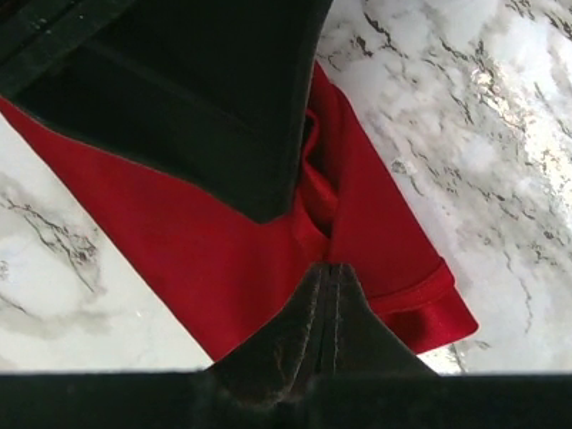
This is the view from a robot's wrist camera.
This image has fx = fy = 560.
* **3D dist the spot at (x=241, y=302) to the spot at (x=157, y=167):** 2 in.
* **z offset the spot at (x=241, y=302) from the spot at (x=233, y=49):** 2 in.
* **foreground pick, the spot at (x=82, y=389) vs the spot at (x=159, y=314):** The spot at (x=82, y=389).
